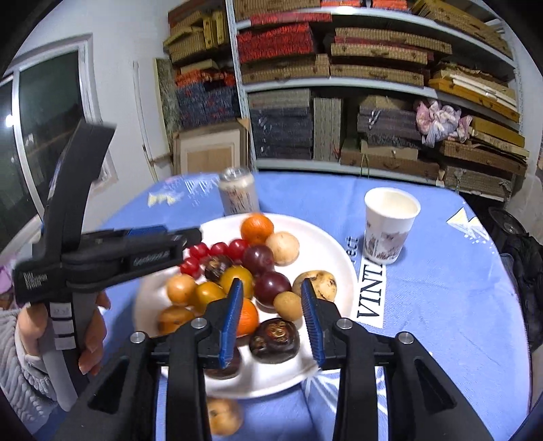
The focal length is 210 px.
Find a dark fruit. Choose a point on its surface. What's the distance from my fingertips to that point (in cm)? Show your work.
Where the fingertips would meet: at (274, 289), depth ~ 12.9 cm
Dark fruit: at (270, 284), depth ~ 20.4 cm
Ahead = object depth - fingertip depth = 20.4 - 12.9 = 7.5 cm
Right of the fingertips ~ -0.3 cm
Down from the fingertips ~ 1.6 cm
Straight-line distance = sqrt(ahead**2 + right**2 + down**2) = sqrt(7.5**2 + (-0.3)**2 + 1.6**2) = 7.7 cm
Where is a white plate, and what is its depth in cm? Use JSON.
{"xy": [257, 379], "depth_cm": 14.8}
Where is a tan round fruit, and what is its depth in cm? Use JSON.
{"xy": [287, 304], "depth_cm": 17.8}
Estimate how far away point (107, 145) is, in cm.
9.2
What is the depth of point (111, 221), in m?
0.447
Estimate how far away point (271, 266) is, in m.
0.241
